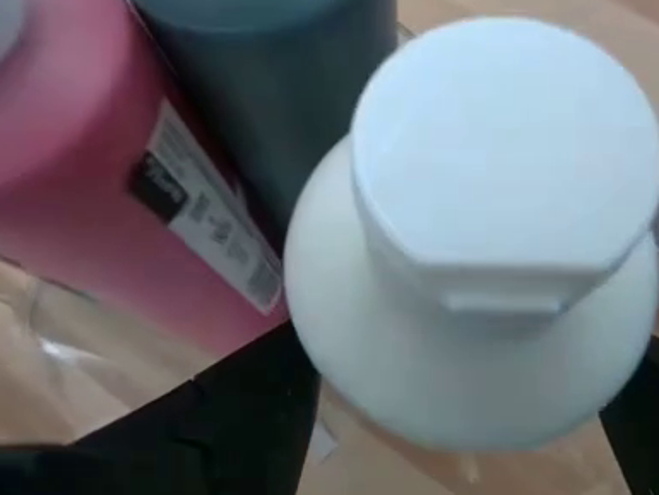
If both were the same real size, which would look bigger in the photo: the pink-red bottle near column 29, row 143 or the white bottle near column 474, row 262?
The white bottle

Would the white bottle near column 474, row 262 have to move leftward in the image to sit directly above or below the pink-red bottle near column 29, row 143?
Yes

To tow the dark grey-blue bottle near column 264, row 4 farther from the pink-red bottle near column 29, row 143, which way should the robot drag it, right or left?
Right

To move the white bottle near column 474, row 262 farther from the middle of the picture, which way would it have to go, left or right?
Right

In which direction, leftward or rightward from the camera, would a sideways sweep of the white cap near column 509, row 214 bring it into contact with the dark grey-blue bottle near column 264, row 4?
Leftward

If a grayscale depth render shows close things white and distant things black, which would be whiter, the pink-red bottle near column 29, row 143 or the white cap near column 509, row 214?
The white cap

